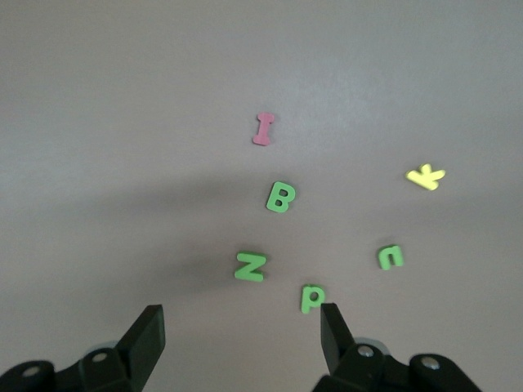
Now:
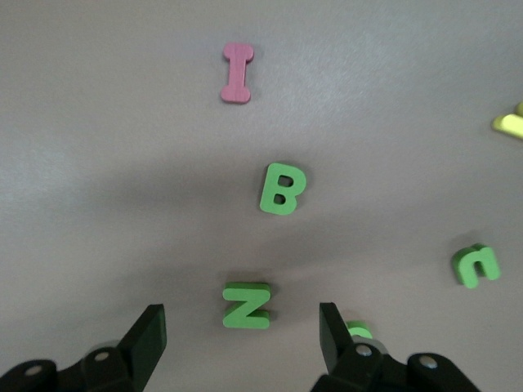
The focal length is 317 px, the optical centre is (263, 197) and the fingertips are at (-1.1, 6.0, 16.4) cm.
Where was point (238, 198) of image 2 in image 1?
[254, 200]
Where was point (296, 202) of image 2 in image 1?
[288, 205]
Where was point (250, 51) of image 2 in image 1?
[272, 117]
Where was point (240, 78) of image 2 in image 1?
[265, 131]
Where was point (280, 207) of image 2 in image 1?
[278, 207]
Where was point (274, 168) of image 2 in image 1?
[278, 185]
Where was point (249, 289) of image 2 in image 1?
[253, 255]
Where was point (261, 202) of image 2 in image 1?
[268, 204]
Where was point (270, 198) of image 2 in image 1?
[273, 201]
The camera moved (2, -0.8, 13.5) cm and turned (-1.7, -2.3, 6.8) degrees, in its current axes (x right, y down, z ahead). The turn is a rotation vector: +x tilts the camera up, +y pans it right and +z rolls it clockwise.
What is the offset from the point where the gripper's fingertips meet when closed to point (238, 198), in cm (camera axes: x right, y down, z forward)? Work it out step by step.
In image 1: (254, 200)
Lens distortion: small
Corrected for the turn = (254, 200) rotated by (1.7, 2.3, -6.8) degrees = (267, 191)
Disparity in x = 267 − 238 = 29 px
Pixels from centre = 267 − 263 = 4 px
Depth = (focal length × move right − pixels from centre × move ahead) ÷ disparity = (317 × 2 − 4 × 13.5) ÷ 29 = (634 − 54) ÷ 29 = 580 ÷ 29 = 20.0 cm
Right of the camera = (x − centre x) × depth ÷ focal length = (238 − 263) × 20.0 ÷ 317 = -1.6 cm
Down from the camera = (y − centre y) × depth ÷ focal length = (198 − 197) × 20.0 ÷ 317 = 0.1 cm
From the fingertips = (right, down, depth) − fingertips = (-1.6, 0.1, 20.0) − (-1.1, 6.0, 16.4) = (-0.5, -5.9, 3.6) cm
Between the fingers? no
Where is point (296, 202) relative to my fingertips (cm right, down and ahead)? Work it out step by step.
In image 1: (288, 205)
Lens distortion: small
Corrected for the turn = (288, 205) rotated by (1.7, 2.3, -6.8) degrees = (301, 192)
Disparity in y = 192 − 202 = -10 px
Pixels from centre = 192 − 197 = -5 px
Depth = (focal length × move down − pixels from centre × move ahead) ÷ disparity = (317 × (-0.8) − (-5) × 13.5) ÷ (-10) = (-253.6 − (-67.5)) ÷ (-10) = -186.1 ÷ (-10) = 18.6 cm
Right of the camera = (x − centre x) × depth ÷ focal length = (296 − 263) × 18.6 ÷ 317 = 1.9 cm
Down from the camera = (y − centre y) × depth ÷ focal length = (202 − 197) × 18.6 ÷ 317 = 0.3 cm
From the fingertips = (right, down, depth) − fingertips = (1.9, 0.3, 18.6) − (-1.1, 6.0, 16.4) = (3.0, -5.7, 2.2) cm
Between the fingers? no
